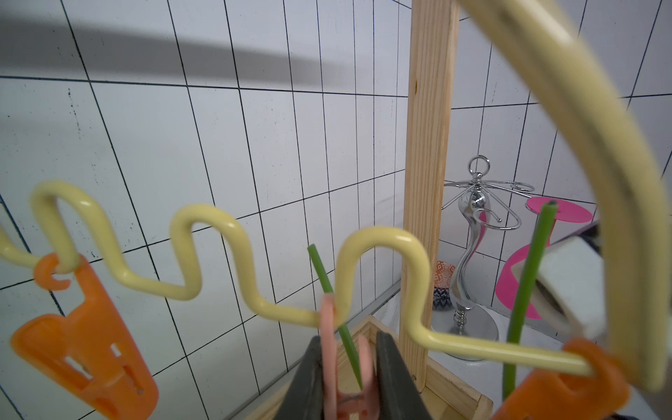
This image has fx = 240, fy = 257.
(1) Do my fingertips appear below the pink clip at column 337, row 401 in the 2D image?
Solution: No.
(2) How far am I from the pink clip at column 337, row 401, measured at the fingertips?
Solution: 20 millimeters.
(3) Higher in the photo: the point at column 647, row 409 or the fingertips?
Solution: The fingertips.
